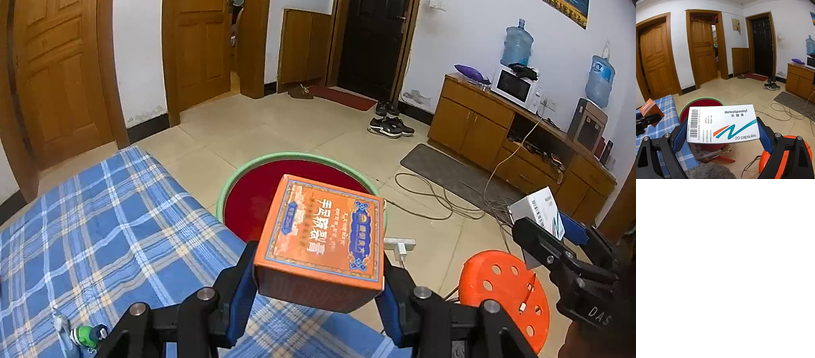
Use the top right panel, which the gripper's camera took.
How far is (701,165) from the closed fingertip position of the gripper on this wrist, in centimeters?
15.4

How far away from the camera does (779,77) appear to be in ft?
6.483

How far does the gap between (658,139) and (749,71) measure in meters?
2.993

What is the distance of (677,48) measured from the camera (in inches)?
56.38

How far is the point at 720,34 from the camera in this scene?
191.5 centimetres

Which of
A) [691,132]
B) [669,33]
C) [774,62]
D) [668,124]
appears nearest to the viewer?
[691,132]

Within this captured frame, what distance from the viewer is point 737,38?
7.174 ft

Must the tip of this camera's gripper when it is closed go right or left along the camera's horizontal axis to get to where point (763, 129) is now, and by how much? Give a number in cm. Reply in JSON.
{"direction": "right", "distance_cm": 4.5}

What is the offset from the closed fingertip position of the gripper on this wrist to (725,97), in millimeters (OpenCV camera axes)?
(-2, 107, 1388)

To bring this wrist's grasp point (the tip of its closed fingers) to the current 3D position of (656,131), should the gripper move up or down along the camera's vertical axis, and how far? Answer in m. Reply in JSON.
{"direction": "down", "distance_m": 0.123}

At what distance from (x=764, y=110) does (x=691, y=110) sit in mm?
1173

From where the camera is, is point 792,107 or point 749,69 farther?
point 749,69

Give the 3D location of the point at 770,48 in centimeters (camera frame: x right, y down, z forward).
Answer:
(131.3, -119.4, 201.2)

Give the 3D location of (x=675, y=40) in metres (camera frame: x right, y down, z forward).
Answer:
(-1.026, -1.049, 1.340)

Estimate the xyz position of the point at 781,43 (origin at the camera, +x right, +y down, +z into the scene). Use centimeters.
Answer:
(142.1, -118.7, 155.5)

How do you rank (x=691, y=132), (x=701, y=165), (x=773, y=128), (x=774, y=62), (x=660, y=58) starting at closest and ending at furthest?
1. (x=691, y=132)
2. (x=701, y=165)
3. (x=773, y=128)
4. (x=660, y=58)
5. (x=774, y=62)

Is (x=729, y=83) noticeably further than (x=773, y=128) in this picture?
Yes

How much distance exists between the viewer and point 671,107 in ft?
1.288

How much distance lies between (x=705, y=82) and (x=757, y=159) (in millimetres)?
2198

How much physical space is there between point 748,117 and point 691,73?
1.921 meters

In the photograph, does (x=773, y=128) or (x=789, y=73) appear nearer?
(x=773, y=128)

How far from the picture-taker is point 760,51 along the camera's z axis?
93.27 inches

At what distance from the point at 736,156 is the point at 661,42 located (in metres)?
2.425

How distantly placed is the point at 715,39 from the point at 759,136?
109.00 inches

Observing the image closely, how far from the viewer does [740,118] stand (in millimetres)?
97

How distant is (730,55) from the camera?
226.6cm

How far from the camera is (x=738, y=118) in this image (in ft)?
0.319
